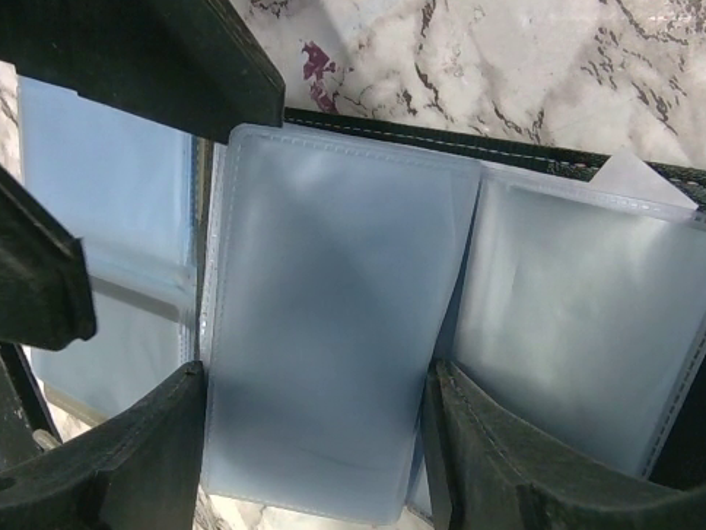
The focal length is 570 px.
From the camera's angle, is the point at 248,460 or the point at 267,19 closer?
the point at 248,460

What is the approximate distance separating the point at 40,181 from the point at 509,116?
175mm

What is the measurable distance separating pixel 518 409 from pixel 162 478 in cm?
8.1

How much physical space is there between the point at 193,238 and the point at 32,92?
0.291 ft

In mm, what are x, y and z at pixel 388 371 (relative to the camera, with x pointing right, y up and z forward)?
(8, -25, 133)

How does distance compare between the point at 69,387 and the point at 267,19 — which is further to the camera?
the point at 69,387

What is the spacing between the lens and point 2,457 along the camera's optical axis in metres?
0.302

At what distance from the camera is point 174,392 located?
0.391ft

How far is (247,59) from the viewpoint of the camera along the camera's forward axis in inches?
4.34

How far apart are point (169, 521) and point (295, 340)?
4.7cm

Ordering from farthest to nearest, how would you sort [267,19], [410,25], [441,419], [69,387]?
[69,387] → [267,19] → [410,25] → [441,419]

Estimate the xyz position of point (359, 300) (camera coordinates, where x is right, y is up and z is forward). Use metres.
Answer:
(0.001, -0.008, 0.129)

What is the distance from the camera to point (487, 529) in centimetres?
8.2

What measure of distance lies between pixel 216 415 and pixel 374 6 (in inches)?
4.35

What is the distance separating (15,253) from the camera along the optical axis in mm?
60

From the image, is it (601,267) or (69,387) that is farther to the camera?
(69,387)

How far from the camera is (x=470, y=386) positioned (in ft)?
0.398

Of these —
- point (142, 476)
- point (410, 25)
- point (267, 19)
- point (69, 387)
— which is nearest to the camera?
point (142, 476)

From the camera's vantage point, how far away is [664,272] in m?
0.118

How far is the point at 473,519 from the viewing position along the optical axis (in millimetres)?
91

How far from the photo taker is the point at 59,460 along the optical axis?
0.083m

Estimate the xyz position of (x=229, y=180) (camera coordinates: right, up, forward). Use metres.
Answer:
(-0.027, 0.018, 0.124)
